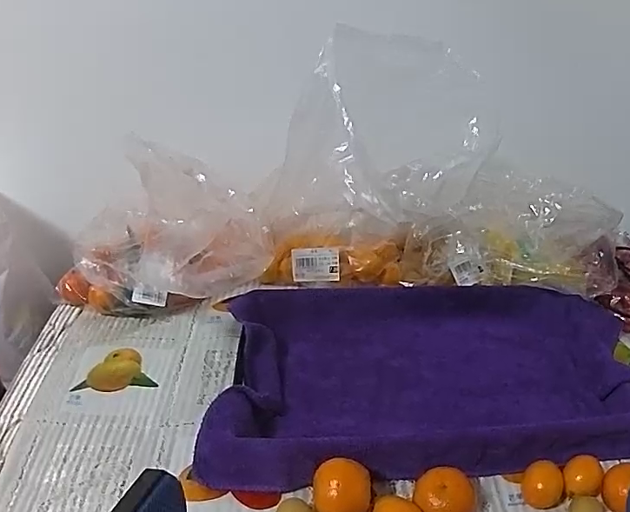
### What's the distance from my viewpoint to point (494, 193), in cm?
47.4 cm

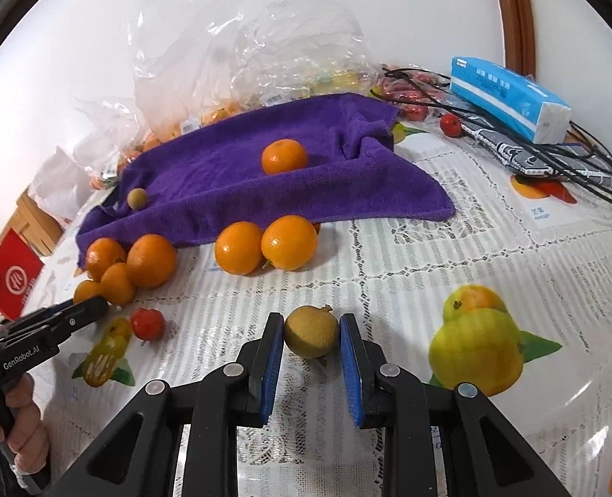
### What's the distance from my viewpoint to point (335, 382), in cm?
10.7 cm

